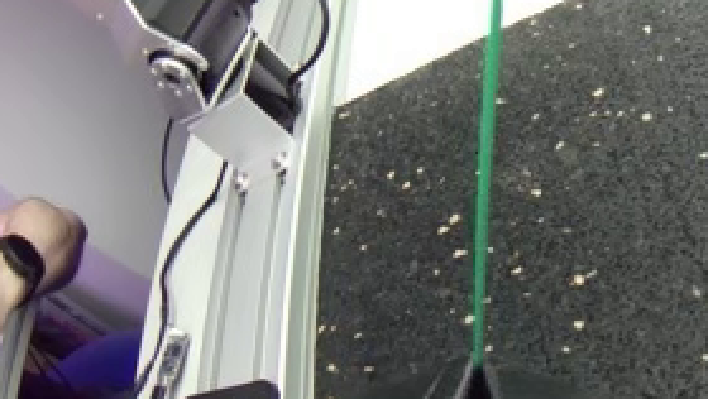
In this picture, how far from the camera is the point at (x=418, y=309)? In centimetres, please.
29.5 centimetres.

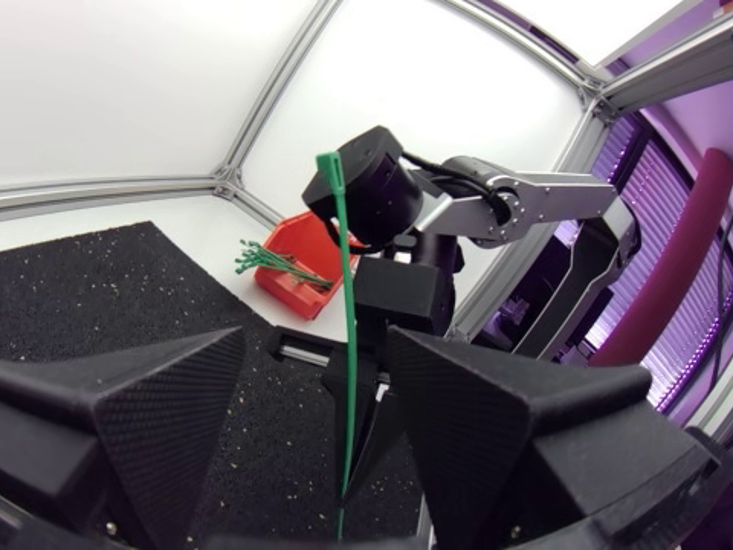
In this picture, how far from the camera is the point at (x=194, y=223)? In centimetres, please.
64.0 centimetres.

